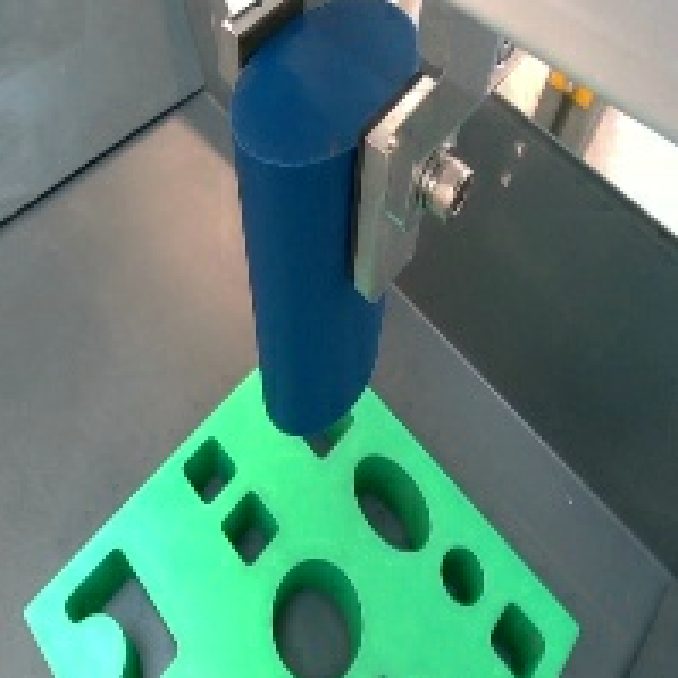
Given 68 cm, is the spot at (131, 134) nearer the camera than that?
yes

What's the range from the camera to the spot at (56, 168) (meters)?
0.479 m

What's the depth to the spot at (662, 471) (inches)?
15.1 in

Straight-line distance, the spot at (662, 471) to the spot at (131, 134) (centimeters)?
51.0 cm

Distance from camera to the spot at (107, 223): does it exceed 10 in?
yes

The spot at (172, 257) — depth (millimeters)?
470 mm

